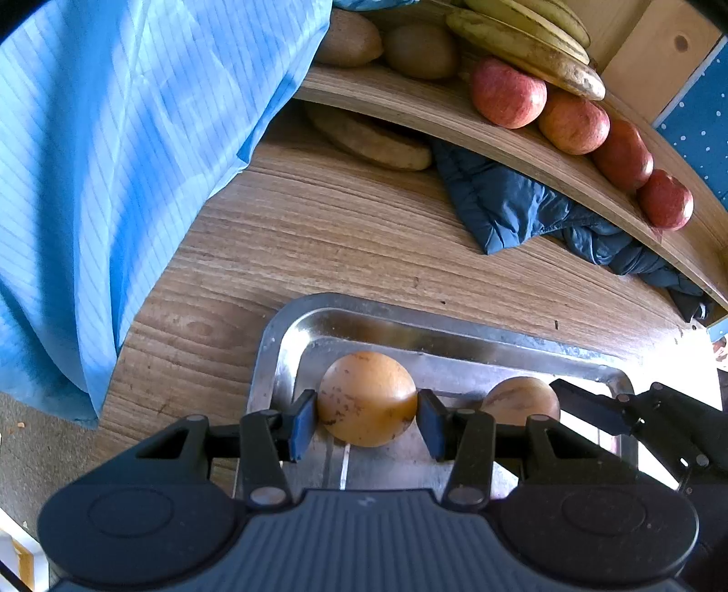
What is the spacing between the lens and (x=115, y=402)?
148mm

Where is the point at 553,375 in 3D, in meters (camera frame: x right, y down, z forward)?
(0.141, 0.045, 0.226)

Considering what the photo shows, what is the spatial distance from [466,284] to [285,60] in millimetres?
197

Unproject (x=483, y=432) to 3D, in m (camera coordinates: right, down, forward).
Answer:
(0.034, 0.034, 0.089)

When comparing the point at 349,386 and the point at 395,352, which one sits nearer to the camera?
the point at 349,386

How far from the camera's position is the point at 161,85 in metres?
0.12

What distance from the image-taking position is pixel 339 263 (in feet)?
0.72

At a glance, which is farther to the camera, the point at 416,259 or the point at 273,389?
the point at 416,259

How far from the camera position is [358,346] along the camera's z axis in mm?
197

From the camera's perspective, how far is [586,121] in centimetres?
20.2

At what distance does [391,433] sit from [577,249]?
0.896ft

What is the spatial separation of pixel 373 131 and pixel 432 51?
0.09 metres

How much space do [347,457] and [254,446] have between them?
99 millimetres

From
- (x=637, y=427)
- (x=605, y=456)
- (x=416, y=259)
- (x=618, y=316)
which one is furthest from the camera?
(x=618, y=316)

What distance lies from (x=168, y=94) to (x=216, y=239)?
10.3 cm

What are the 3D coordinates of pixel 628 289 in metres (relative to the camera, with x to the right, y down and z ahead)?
(0.301, -0.031, 0.302)

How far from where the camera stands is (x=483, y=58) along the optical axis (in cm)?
19.1

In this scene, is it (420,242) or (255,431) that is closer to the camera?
(255,431)

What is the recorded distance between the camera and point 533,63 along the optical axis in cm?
16.6

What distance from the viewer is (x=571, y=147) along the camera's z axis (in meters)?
0.23

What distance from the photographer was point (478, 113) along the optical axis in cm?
22.9

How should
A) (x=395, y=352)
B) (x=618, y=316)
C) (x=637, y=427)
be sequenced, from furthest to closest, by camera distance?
1. (x=618, y=316)
2. (x=395, y=352)
3. (x=637, y=427)

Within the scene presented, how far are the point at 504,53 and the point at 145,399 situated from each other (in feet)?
1.06
